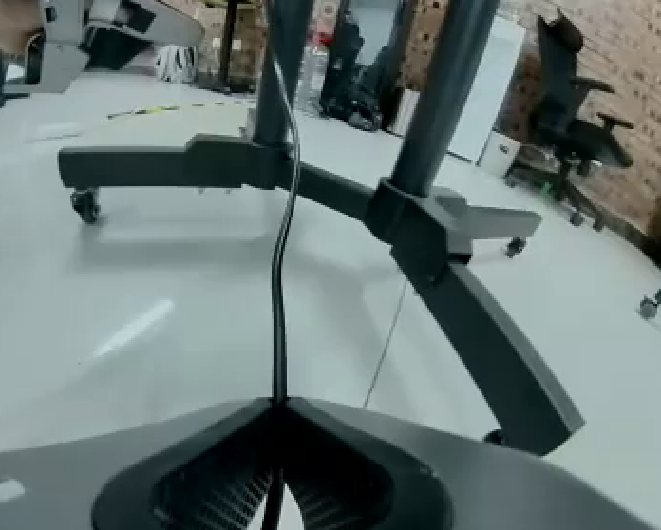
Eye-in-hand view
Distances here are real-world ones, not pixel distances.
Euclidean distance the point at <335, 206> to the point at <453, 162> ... 142.8 cm
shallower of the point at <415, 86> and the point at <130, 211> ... The point at <130, 211>
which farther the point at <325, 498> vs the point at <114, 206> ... The point at <114, 206>
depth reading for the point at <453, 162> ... 153.1 cm
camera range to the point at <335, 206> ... 38.1 cm
